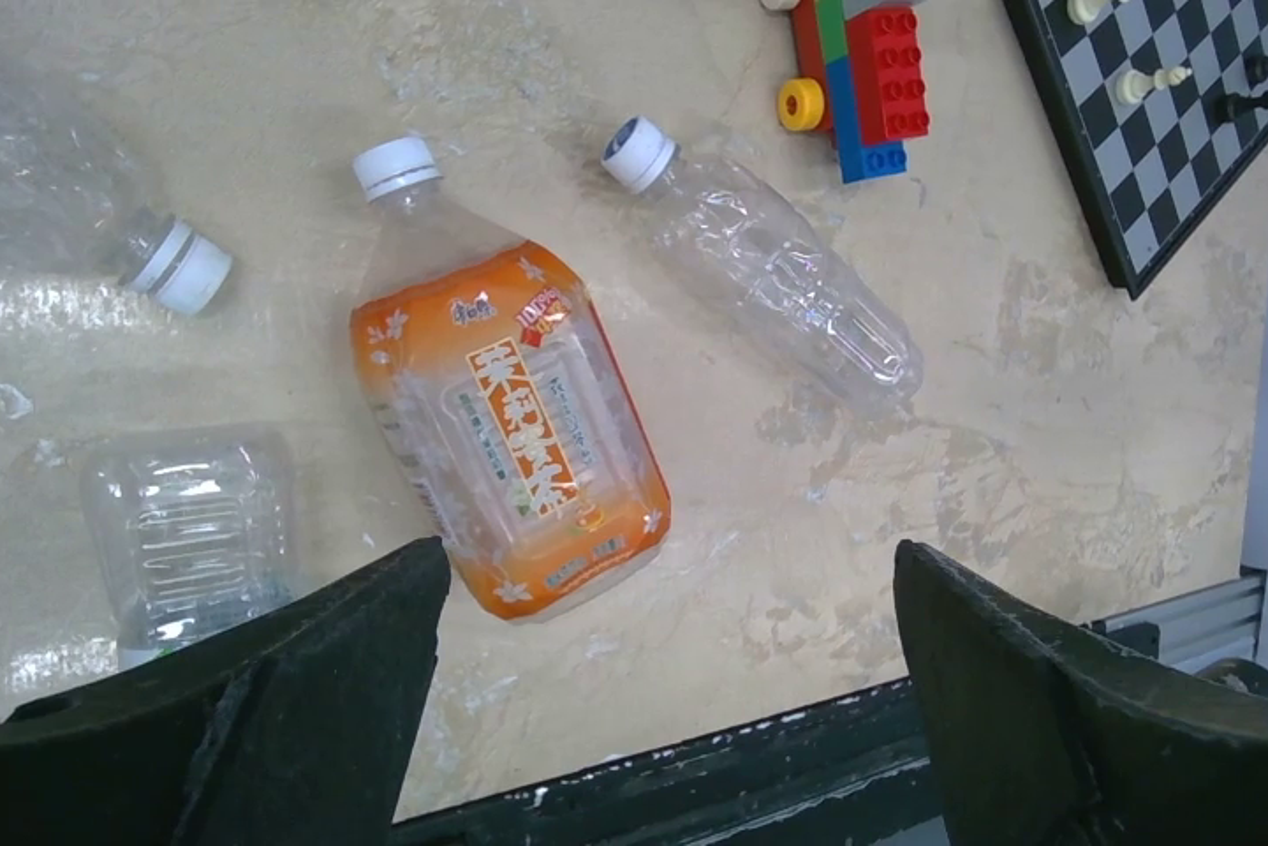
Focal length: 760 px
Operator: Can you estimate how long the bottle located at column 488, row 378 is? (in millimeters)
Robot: about 197 mm
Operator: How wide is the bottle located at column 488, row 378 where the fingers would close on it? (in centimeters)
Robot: about 10 cm
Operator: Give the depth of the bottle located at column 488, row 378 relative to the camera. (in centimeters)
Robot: about 29 cm
